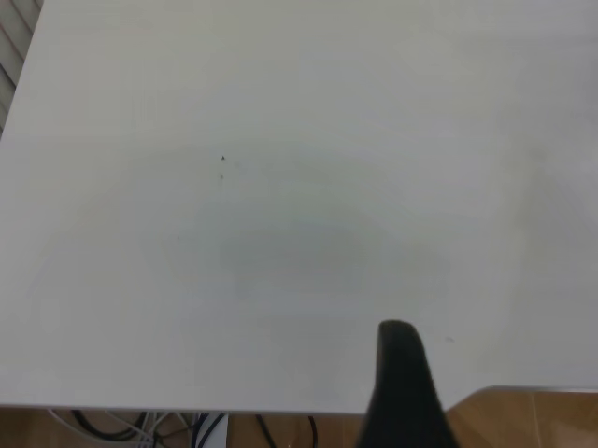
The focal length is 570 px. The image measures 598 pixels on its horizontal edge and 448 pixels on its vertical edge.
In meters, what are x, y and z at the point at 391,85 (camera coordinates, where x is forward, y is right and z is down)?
(0.599, 0.090, -0.152)

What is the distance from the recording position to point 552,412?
1355 millimetres

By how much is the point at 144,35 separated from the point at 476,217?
15.93 inches

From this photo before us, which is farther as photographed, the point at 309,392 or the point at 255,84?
the point at 255,84

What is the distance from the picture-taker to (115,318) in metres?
0.499

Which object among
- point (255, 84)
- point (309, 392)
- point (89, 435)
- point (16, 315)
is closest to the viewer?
point (309, 392)

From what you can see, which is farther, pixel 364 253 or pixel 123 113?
pixel 123 113

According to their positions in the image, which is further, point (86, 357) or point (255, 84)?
point (255, 84)

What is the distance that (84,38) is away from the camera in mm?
634

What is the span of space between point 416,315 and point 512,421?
39.75 inches

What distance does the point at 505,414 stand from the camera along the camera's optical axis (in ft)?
4.449

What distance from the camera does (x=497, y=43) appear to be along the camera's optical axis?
61.9cm

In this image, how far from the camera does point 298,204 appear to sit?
1.781 feet

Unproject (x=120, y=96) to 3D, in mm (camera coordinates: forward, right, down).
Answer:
(600, -193, -140)

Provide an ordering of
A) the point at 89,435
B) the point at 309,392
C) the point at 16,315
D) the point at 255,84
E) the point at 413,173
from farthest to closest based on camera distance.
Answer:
the point at 89,435 → the point at 255,84 → the point at 413,173 → the point at 16,315 → the point at 309,392

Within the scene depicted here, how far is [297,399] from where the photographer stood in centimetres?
46.8

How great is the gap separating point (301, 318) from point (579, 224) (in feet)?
0.882

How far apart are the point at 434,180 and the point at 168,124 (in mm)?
271

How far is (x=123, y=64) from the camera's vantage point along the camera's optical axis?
2.025 feet

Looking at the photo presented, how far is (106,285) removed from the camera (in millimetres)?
512

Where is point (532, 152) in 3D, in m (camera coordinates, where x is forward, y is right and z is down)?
(0.561, 0.220, -0.076)

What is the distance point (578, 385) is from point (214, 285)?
12.42 inches

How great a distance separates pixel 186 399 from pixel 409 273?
21.9 cm
